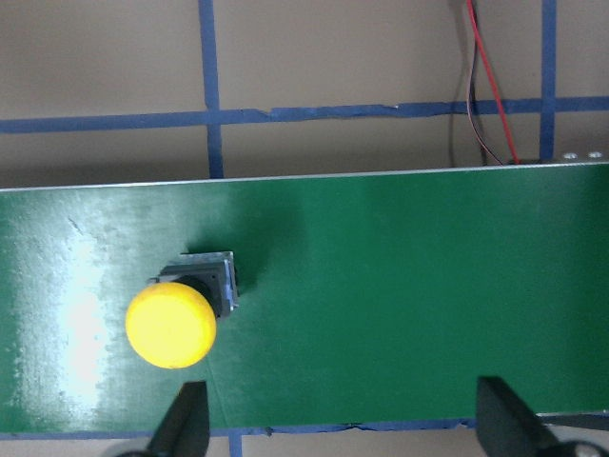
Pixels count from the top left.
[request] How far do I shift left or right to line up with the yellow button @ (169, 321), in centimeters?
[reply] My estimate is 7.4 cm to the left.
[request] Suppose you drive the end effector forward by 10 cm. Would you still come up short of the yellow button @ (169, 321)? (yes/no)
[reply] No
